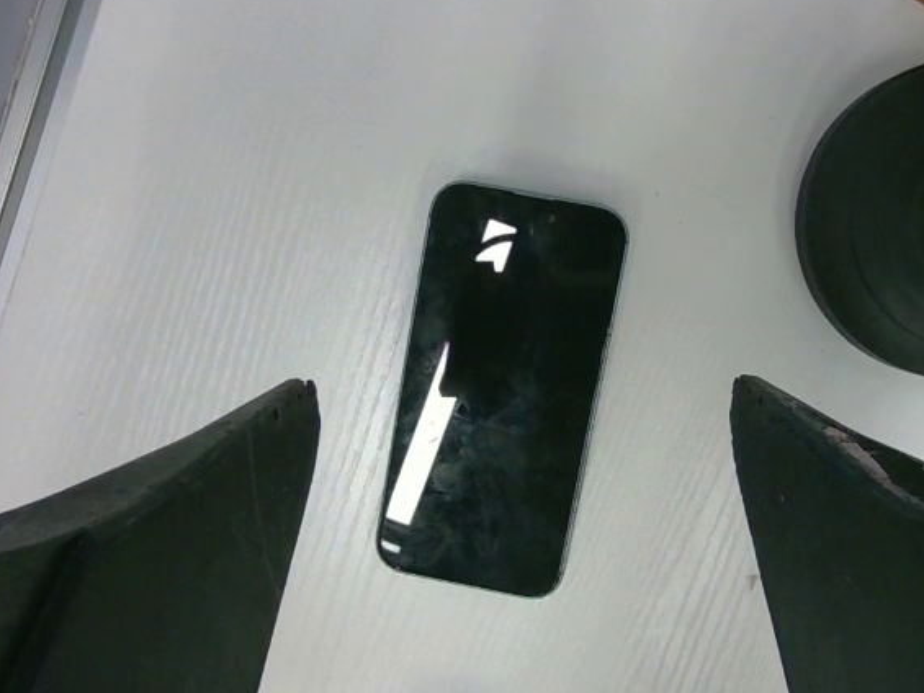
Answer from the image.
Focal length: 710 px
| spatial distance the phone at (x=501, y=384) to the bench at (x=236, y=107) | 141 mm |
| the phone physical width | 70 mm |
| the phone len | 144 mm |
